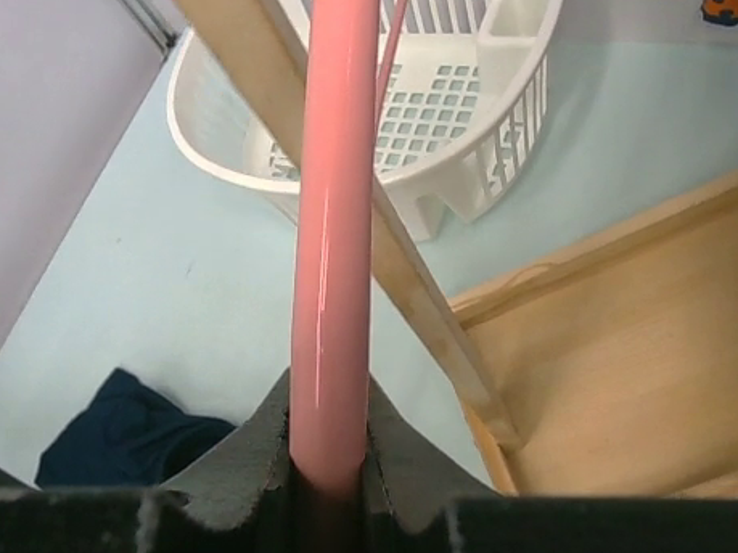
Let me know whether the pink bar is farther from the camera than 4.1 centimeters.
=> yes
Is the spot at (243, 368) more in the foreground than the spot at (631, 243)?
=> no
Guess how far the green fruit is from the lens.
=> no green fruit visible
